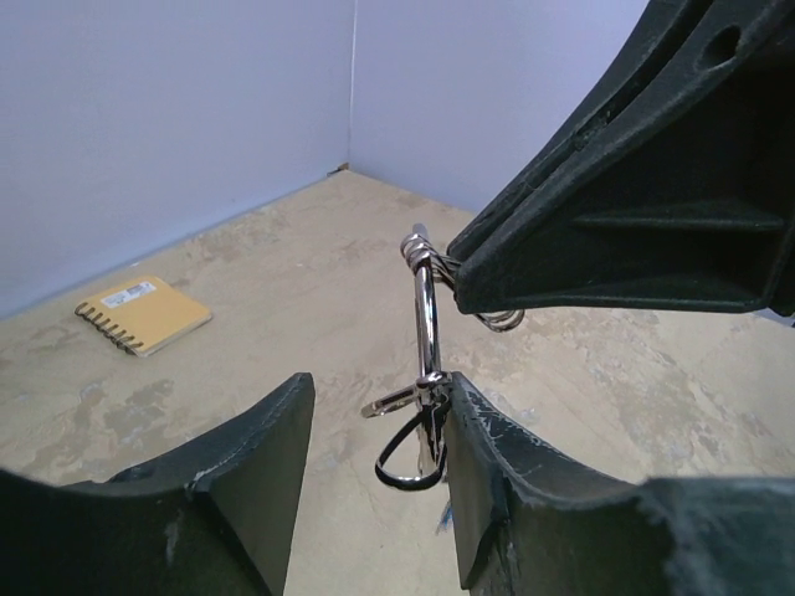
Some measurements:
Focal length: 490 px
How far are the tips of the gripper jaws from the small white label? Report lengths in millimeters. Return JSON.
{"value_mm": 437}

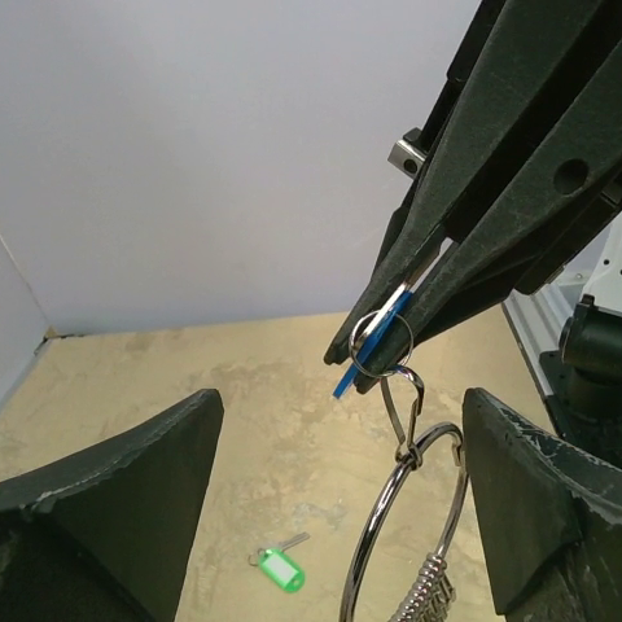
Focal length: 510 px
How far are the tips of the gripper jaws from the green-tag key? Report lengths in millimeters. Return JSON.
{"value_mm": 383}

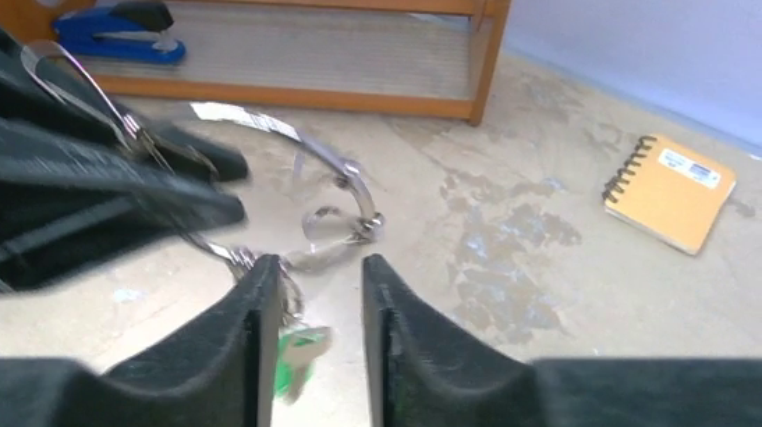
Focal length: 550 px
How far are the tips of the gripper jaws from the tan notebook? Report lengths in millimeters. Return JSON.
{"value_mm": 444}

